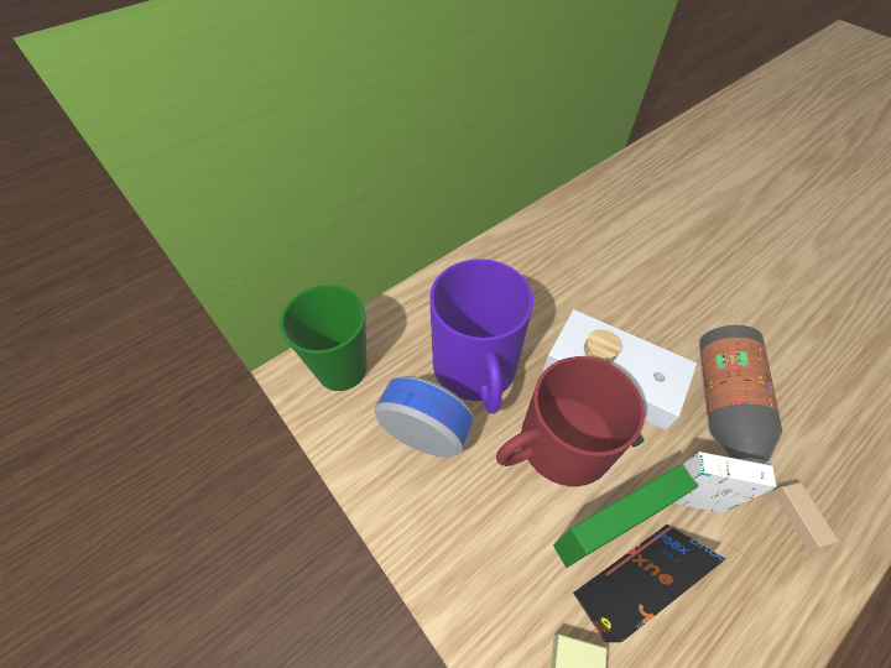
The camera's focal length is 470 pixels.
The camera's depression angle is 56 deg.
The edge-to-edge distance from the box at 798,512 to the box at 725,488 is 47 mm.
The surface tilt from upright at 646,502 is 90 deg.
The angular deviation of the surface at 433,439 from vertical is 0 deg.
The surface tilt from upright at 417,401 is 88 deg.
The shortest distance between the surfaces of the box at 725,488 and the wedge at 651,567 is 19 mm.
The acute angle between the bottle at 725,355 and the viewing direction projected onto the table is 12 deg.
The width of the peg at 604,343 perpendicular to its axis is 33 mm.
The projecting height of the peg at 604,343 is 13 mm.
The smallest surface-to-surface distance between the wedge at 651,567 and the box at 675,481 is 11 mm.
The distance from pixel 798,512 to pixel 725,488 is 93 mm.
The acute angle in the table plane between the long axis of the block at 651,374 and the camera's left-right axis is 31 deg.
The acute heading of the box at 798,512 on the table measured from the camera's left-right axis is 77 deg.
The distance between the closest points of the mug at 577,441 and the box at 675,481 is 27 mm.
